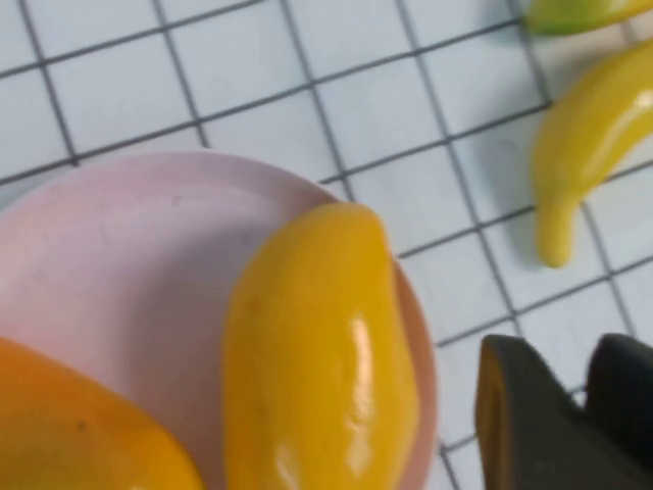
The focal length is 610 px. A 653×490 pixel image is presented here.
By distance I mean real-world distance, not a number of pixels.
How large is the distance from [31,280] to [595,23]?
0.242 m

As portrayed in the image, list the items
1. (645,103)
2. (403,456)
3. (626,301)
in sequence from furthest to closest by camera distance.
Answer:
1. (626,301)
2. (645,103)
3. (403,456)

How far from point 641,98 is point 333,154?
0.120 metres

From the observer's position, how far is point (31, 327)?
0.231 meters

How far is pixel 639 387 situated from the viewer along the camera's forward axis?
0.332 ft

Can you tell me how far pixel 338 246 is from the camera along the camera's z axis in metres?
0.198

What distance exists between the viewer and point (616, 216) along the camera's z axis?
26.9 cm

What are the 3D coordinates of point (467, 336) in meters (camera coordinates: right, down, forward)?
(0.060, 0.034, 0.254)

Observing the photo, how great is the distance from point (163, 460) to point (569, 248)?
0.174 meters

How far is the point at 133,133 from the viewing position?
247mm

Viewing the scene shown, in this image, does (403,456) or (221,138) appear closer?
(403,456)

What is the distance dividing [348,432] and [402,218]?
102 mm

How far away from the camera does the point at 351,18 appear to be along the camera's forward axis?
10.40 inches

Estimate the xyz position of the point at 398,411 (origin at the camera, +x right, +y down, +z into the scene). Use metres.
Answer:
(0.025, 0.051, 0.200)

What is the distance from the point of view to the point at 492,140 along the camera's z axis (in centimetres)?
26.6

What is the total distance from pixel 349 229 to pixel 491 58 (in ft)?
0.395

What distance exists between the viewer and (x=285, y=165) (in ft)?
0.831

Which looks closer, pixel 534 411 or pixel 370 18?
pixel 534 411

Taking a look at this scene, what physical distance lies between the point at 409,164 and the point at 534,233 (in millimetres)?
60

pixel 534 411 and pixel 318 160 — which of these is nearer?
pixel 534 411

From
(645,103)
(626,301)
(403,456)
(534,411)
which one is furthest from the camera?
(626,301)

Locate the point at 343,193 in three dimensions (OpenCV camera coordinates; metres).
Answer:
(0.009, -0.025, 0.255)

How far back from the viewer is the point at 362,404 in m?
0.188
